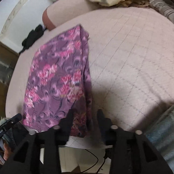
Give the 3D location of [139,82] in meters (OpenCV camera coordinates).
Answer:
(0.109, -0.011, 0.145)

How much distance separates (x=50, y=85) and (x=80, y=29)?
204 mm

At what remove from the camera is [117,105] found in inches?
5.93

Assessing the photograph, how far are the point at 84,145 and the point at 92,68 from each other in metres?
0.18

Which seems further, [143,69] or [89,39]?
[89,39]

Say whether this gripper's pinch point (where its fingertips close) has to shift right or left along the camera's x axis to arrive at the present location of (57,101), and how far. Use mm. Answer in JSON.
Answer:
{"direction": "left", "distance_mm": 57}

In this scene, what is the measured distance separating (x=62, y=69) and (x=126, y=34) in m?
0.22

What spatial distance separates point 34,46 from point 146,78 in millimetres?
783

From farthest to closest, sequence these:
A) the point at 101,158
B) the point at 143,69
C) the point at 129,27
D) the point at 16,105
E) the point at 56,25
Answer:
the point at 56,25
the point at 16,105
the point at 129,27
the point at 143,69
the point at 101,158

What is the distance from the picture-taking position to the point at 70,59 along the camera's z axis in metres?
0.19

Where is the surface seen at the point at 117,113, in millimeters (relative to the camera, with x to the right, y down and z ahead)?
(59, 51, 145)

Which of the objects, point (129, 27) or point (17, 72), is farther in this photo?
point (17, 72)

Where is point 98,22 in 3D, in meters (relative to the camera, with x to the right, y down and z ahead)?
(0.054, -0.284, 0.281)

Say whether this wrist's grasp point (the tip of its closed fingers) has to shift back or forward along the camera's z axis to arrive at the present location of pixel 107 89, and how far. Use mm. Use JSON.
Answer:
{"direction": "forward", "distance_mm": 42}

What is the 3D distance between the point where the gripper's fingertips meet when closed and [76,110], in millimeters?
17

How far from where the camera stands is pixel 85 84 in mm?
182

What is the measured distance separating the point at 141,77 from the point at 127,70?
0.03 m

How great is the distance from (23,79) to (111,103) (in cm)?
49.9

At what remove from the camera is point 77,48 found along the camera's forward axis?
0.648 ft

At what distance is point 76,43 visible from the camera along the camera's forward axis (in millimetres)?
207

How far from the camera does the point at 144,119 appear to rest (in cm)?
11.8

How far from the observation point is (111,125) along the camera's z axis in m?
0.08

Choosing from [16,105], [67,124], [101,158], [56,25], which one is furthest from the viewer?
[56,25]

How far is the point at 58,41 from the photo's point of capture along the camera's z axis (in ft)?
0.79

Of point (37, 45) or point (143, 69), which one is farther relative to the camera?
point (37, 45)

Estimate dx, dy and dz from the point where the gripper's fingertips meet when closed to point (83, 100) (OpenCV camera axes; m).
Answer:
(-0.004, -0.017, 0.013)

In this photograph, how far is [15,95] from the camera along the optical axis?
0.38 m
